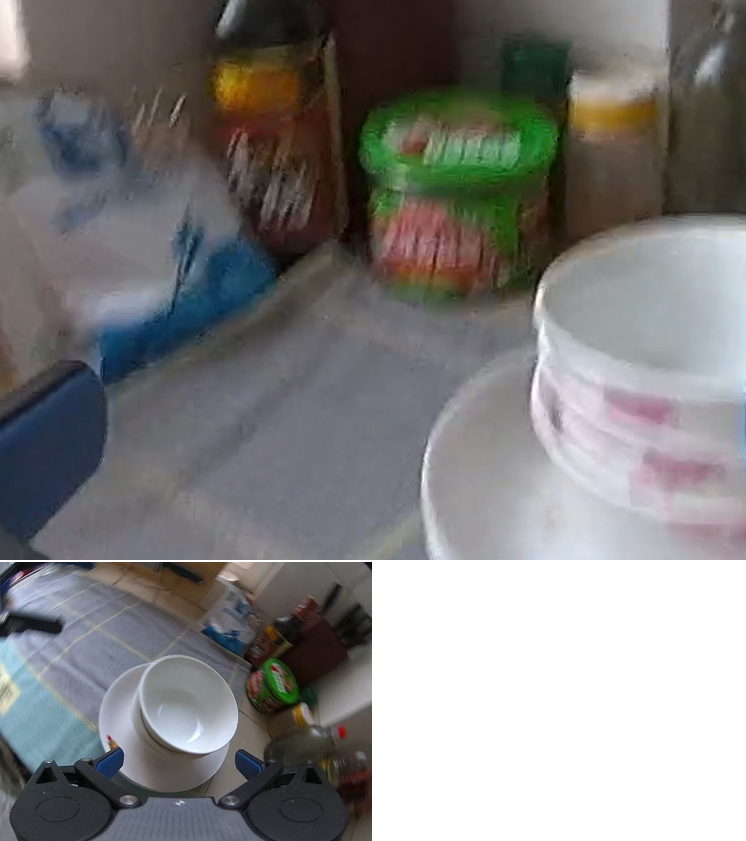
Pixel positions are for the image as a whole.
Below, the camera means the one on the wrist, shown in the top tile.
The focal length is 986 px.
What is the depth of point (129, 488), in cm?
36.0
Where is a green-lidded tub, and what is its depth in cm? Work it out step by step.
Position in the image: (460, 196)
Edges: (366, 185), (549, 201)
Apparent span = √((549 - 366)² + (201 - 185)²) = 184 px
Real span ≈ 9.3 cm
Depth = focal length · real span / apparent span = 986 · 9.3 / 184 = 49.8 cm
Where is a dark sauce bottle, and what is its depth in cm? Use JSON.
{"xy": [269, 56], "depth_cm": 49.4}
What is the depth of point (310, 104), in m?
0.51
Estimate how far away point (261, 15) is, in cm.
49.4
